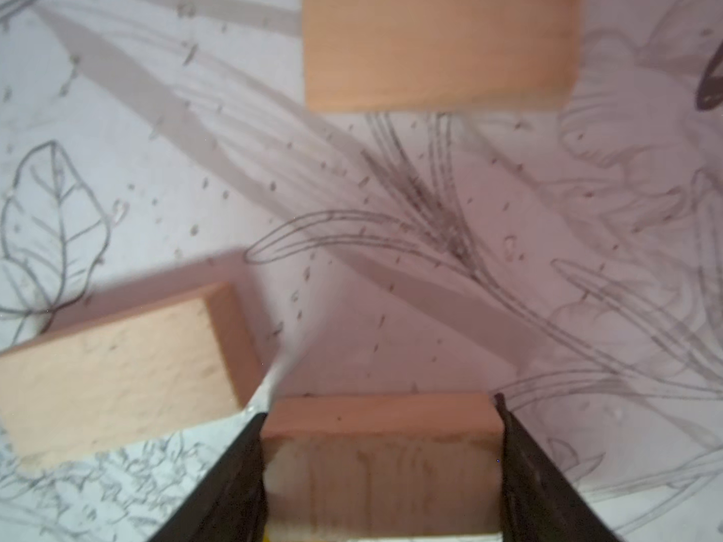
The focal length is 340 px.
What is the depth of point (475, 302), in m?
0.094
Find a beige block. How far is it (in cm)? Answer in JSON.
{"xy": [378, 465], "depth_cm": 8.3}
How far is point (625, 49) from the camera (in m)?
0.085
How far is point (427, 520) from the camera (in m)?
0.084
